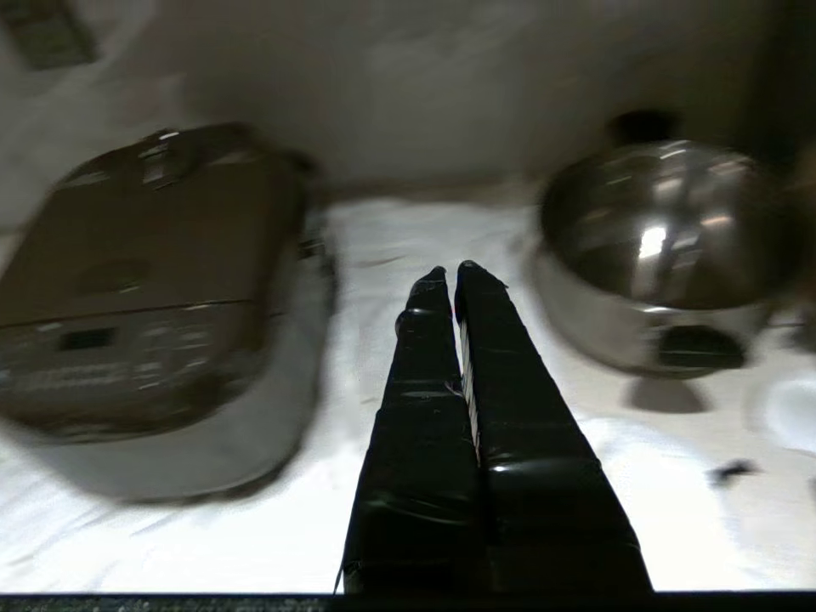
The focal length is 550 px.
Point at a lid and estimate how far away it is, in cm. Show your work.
Position in the image: (162, 228)
Edges: (27, 234), (301, 206)
Size in the image = √((301 − 27)² + (234 − 206)²) = 275 px
True size ≈ 24.4 cm
Depth = focal length × true size ÷ size in the image = 550 × 24.4 ÷ 275 = 48.8 cm
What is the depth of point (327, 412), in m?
0.537
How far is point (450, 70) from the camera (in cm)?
64.3
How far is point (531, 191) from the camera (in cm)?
72.1
